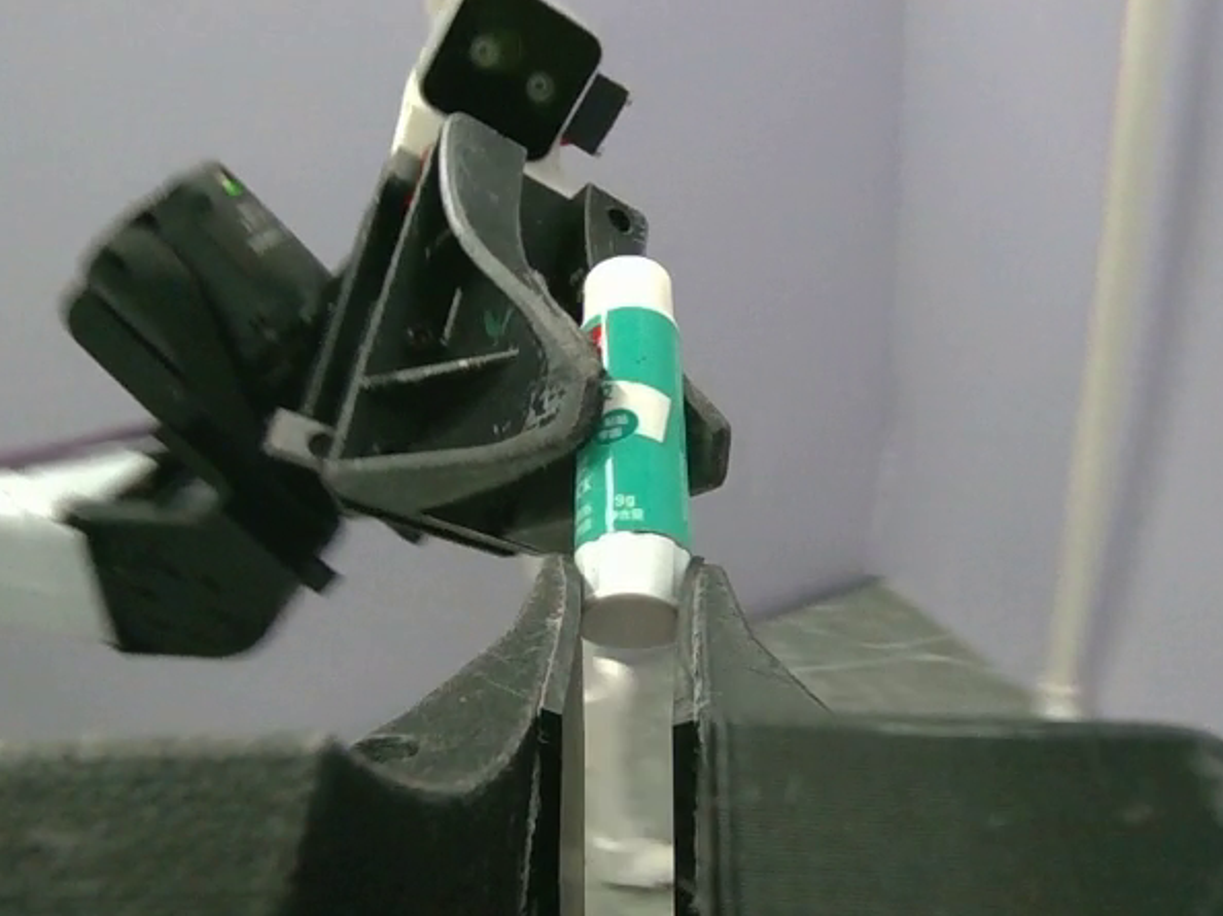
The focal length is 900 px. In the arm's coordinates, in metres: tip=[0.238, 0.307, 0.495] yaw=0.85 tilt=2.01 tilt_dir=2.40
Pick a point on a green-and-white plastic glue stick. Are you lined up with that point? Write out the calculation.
Green-and-white plastic glue stick: pixel (635, 447)
Spot straight below the gripper: (648, 583)
Offset right in the picture ~ -0.002 m
Offset up in the picture ~ 0.010 m
Picture right, in the arm's axes = (cos(yaw), sin(yaw)) = (cos(0.85), sin(0.85)) = (0.660, 0.751)
Picture up, in the arm's axes = (-sin(yaw), cos(yaw)) = (-0.751, 0.660)
Move = offset right * picture right + offset up * picture up = -0.002 * (0.660, 0.751) + 0.010 * (-0.751, 0.660) = (-0.009, 0.005) m
Target = tip + move = (0.238, 0.307) + (-0.009, 0.005) = (0.229, 0.312) m
Length of the move = sqrt((-0.009)**2 + 0.005**2) = 0.010 m
Lined up (within 0.02 m)? 0.010 < 0.02, so yes
